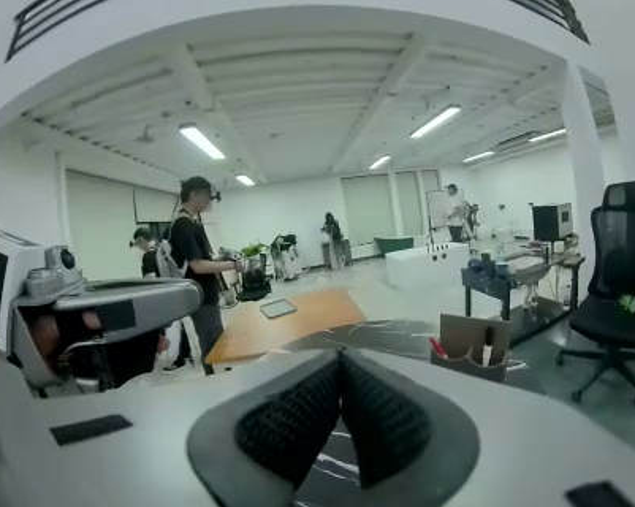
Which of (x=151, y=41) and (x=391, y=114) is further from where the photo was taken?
(x=391, y=114)

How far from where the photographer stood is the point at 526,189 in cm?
411.6

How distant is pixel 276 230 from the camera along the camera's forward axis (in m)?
5.473

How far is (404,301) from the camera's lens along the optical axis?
3.636 m

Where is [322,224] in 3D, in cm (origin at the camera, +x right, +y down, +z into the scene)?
(10.6, -66.9, 546.1)

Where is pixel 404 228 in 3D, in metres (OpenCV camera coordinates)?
(2.028, -0.555, 5.326)

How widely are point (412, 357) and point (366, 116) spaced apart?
325.1 centimetres

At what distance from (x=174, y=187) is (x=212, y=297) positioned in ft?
14.530

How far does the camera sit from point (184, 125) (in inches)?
82.61

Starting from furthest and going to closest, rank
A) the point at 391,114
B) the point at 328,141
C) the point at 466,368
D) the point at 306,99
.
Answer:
the point at 328,141 > the point at 391,114 > the point at 306,99 > the point at 466,368

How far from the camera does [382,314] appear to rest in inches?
131.97

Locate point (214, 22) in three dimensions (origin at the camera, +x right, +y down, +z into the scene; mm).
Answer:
(-635, -1301, 979)

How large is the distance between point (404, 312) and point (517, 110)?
3.946m

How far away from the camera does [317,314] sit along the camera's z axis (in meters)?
1.798

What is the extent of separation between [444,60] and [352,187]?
11.691 feet

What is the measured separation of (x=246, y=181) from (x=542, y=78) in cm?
542.7

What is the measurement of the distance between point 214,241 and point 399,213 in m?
4.395

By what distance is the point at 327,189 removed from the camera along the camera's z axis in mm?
5366

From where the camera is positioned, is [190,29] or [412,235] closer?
[190,29]

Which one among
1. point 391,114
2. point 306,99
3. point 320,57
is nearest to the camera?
point 320,57

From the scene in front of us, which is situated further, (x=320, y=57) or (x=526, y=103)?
(x=526, y=103)

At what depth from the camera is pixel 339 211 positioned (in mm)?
5437

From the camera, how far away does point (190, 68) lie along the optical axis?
1.487m
